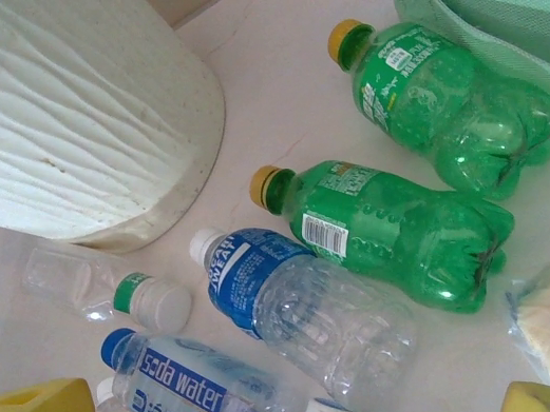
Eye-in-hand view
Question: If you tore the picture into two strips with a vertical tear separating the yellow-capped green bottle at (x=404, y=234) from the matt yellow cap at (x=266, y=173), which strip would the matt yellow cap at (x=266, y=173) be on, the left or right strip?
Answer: Left.

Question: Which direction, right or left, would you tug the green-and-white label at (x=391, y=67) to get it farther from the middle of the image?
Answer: Right.

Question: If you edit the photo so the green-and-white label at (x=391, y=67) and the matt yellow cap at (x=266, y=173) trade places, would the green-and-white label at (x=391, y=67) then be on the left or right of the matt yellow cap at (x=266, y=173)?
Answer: Left.

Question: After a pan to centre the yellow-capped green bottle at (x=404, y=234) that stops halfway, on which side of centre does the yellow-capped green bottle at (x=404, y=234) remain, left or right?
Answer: Right.

